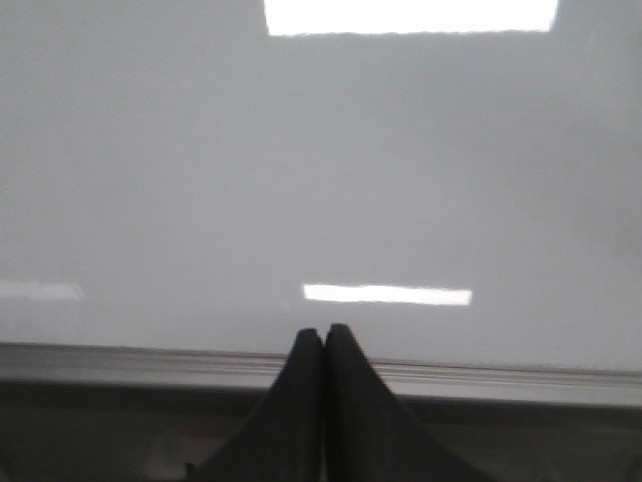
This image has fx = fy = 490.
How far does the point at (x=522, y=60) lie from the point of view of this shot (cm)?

28.3 cm

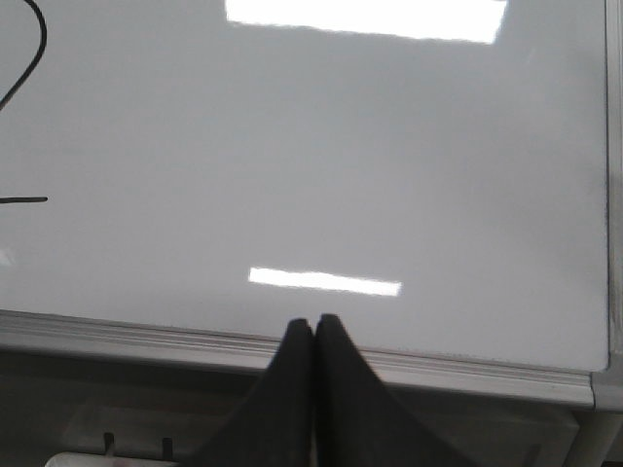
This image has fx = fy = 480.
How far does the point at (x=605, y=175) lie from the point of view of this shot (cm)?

29.0 cm

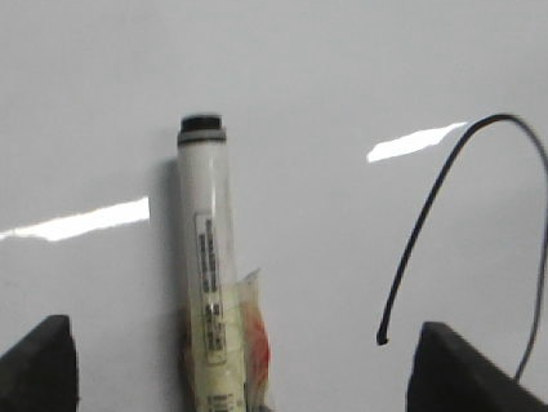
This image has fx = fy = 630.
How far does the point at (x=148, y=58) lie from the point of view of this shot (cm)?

20.5 cm

